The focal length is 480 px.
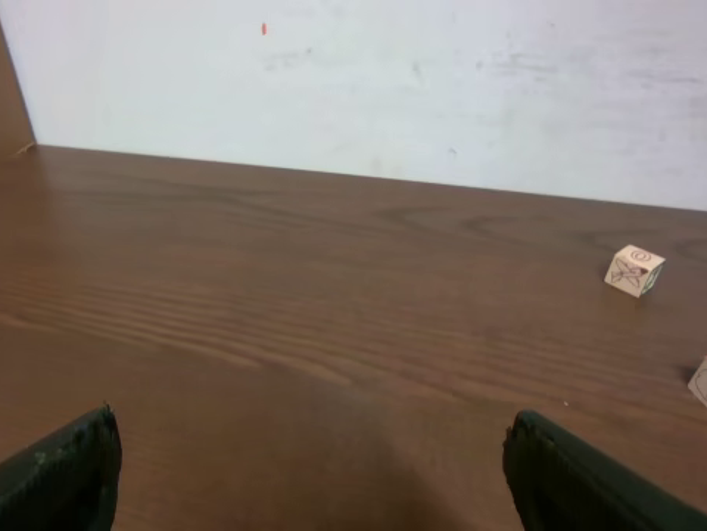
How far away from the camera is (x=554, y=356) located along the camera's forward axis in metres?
0.353

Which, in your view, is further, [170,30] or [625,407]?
[170,30]

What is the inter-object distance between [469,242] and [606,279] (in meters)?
0.122

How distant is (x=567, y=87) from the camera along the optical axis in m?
0.527

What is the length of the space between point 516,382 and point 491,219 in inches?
9.44

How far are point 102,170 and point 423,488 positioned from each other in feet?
1.771

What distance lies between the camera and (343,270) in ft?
1.402

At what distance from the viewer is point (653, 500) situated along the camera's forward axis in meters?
0.064

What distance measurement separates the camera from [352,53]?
0.538 meters

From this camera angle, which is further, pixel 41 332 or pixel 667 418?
pixel 41 332

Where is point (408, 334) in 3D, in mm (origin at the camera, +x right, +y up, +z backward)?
(40, -51, -362)

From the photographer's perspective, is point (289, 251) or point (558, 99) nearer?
point (289, 251)

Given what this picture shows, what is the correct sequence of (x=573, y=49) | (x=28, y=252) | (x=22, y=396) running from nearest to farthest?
1. (x=22, y=396)
2. (x=28, y=252)
3. (x=573, y=49)

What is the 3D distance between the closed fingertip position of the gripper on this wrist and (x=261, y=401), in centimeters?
21.6

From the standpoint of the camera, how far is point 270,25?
1.747 feet

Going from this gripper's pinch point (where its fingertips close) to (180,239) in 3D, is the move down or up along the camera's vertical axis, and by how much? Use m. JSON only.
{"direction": "up", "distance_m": 0.059}

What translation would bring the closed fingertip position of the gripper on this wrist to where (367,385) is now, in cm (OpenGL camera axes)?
(1.7, -4.5, -22.1)

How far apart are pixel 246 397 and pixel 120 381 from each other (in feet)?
0.280

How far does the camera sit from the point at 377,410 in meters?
0.299

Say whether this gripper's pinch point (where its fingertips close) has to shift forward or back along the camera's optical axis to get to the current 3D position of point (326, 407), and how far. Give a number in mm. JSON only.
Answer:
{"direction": "forward", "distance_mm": 203}

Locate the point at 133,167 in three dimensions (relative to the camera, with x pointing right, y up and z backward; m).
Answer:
(-0.286, 0.127, -0.598)

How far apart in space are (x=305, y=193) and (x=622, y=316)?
0.337m

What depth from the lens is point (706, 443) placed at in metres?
0.300

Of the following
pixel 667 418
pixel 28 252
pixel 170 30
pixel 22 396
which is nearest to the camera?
pixel 22 396

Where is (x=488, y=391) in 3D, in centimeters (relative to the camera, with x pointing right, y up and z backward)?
(8.7, -8.2, -31.9)

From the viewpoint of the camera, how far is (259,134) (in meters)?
0.601

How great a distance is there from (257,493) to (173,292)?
0.639 ft
